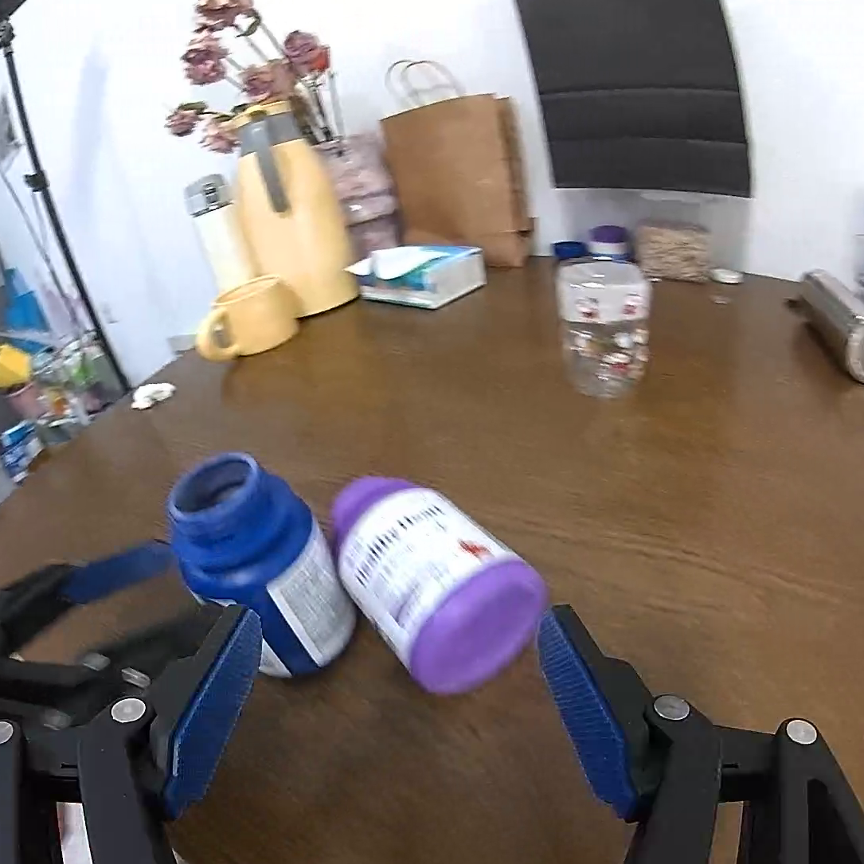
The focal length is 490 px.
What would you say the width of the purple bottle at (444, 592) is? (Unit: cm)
The span of the purple bottle at (444, 592) from edge to edge is 6 cm.

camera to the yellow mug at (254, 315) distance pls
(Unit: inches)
From the lens, the yellow mug at (254, 315) is about 21 in away.

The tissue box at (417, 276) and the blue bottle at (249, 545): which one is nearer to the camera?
Between the tissue box at (417, 276) and the blue bottle at (249, 545), the one closer to the camera is the blue bottle.

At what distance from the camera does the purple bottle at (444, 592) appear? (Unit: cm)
The purple bottle at (444, 592) is at a depth of 16 cm.

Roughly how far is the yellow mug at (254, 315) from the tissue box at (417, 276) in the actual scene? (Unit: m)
The segment joining the yellow mug at (254, 315) and the tissue box at (417, 276) has a length of 0.20 m.

